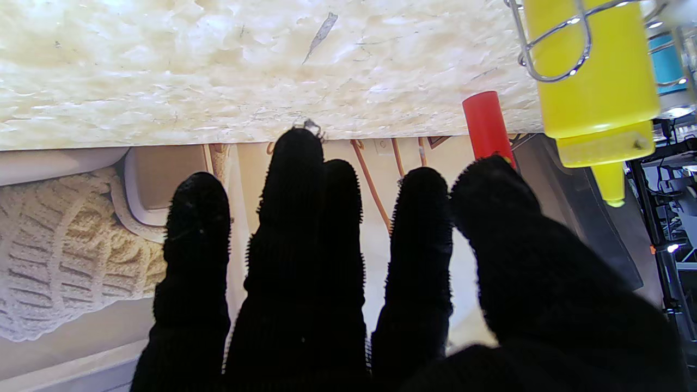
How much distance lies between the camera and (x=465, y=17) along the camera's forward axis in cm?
23.9

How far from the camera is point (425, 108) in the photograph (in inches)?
17.43

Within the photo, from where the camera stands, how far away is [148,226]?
1.180 ft

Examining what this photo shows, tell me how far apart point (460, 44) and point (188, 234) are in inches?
11.61

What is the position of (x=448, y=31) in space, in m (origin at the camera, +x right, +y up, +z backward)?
(0.098, 0.140, -0.255)

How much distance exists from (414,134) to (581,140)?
450 millimetres

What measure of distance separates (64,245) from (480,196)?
41.0 cm

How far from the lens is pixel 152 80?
0.25m

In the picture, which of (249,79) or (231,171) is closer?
(249,79)

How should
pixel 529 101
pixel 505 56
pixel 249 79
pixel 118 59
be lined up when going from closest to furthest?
1. pixel 118 59
2. pixel 249 79
3. pixel 505 56
4. pixel 529 101

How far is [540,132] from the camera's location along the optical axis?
2.451 ft

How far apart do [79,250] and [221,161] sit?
0.19 m

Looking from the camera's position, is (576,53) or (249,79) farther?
(249,79)

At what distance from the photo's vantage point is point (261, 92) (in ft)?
1.01

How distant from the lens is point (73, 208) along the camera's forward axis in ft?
1.08

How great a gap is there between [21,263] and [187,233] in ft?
1.14

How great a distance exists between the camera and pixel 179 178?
1.309ft

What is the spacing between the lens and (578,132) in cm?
14.6

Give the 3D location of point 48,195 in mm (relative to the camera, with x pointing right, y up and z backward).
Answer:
(-318, -2, -325)

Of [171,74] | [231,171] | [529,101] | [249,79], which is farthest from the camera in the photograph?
[529,101]

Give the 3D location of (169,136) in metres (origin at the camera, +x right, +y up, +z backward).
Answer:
(-0.213, 0.074, -0.381)

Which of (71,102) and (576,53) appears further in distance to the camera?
(71,102)

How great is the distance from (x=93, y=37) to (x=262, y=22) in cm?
11.0
